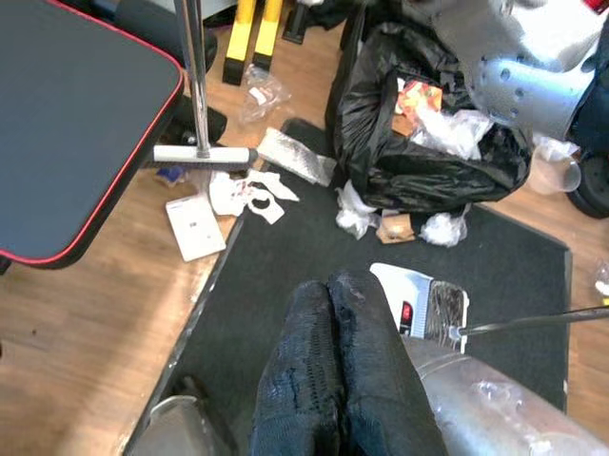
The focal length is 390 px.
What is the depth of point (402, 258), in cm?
95.2
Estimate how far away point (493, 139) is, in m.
0.958
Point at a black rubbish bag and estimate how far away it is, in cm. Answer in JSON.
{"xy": [396, 173], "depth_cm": 89.8}
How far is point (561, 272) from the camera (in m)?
1.082
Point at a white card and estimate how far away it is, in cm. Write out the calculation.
Pixel: (195, 227)
Edges: (185, 198), (205, 254)
Size in pixels = √((205 - 185)² + (254 - 198)²) = 59 px
Real size ≈ 13.7 cm
Distance = focal length · real size / size in pixels = 390 · 13.7 / 59 = 90.6 cm
